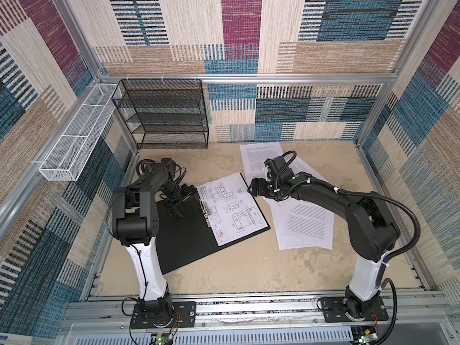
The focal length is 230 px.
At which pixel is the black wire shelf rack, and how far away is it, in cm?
(159, 114), 113.1 cm
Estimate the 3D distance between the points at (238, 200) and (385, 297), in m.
0.616
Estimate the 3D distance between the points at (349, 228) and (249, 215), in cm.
48.4
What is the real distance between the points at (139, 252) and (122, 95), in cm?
66.1
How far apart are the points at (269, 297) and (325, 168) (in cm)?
62.9
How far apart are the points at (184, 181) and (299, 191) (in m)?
0.593
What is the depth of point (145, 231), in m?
0.553
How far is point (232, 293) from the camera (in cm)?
81.3
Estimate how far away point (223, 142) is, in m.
1.263
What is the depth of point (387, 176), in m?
1.063
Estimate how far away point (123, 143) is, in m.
1.174
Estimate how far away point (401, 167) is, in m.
0.962
